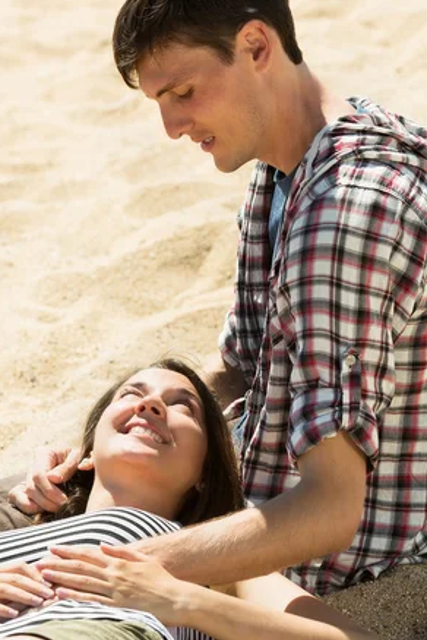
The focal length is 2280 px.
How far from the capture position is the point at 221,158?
5137 mm

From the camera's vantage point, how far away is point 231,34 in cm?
489

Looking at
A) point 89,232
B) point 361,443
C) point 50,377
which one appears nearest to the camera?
point 361,443

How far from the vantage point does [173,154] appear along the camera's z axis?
9.67 meters

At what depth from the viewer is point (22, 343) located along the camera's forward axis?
7.72 m

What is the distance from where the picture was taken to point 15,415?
7115mm

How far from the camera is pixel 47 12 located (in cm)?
1208

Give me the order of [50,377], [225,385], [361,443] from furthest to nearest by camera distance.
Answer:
[50,377]
[225,385]
[361,443]

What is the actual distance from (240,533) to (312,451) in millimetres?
217

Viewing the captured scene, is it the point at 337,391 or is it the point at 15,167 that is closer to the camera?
the point at 337,391

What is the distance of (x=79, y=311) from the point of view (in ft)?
26.3

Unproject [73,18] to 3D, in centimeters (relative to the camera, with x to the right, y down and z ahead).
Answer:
(-73, -157, 1192)

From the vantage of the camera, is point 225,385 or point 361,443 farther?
point 225,385

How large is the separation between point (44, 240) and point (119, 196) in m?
0.49

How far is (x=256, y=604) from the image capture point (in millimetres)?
4685

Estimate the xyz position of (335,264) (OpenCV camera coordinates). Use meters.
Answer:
(0.24, -0.11, 4.53)

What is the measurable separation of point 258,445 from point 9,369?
2.43m

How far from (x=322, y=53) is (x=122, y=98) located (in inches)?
37.4

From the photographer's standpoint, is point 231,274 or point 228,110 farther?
point 231,274

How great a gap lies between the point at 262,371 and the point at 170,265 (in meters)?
3.23

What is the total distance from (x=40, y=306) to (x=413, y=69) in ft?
9.17

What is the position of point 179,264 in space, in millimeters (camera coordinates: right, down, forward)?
(-127, -205, 8394)

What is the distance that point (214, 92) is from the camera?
4.94 metres
